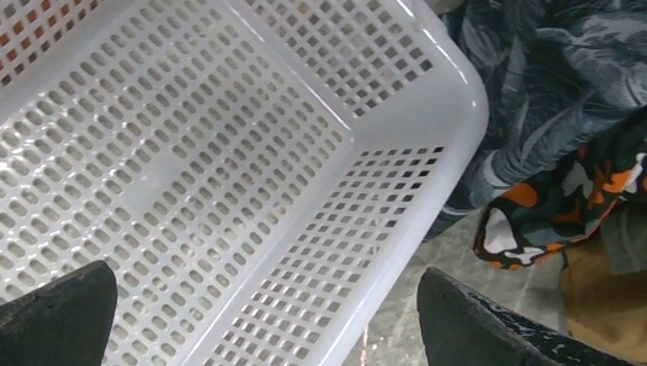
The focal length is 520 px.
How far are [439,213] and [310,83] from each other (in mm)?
140

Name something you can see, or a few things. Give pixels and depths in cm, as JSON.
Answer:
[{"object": "leaf-print shorts", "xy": [621, 27], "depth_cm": 23.4}]

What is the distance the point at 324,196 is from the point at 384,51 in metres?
0.110

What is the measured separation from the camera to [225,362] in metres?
0.311

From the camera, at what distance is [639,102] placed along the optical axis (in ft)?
0.743

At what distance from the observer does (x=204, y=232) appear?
35.5cm

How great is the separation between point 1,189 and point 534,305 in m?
0.441

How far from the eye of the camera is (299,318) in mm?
300

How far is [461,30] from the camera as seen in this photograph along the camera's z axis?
0.418 m

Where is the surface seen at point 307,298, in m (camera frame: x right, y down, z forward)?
(-0.010, 0.069, 0.309)

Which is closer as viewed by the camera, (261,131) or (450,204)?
(450,204)

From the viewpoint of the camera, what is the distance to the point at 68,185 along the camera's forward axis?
1.042ft

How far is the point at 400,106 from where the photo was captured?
14.86 inches

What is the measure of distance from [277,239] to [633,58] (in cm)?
23.8

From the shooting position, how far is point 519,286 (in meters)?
0.479

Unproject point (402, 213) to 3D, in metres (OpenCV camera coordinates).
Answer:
(0.047, 0.018, 0.318)

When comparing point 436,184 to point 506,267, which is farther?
point 506,267

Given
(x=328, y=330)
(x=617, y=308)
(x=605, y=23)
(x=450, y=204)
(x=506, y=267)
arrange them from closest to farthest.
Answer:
(x=605, y=23), (x=328, y=330), (x=450, y=204), (x=617, y=308), (x=506, y=267)
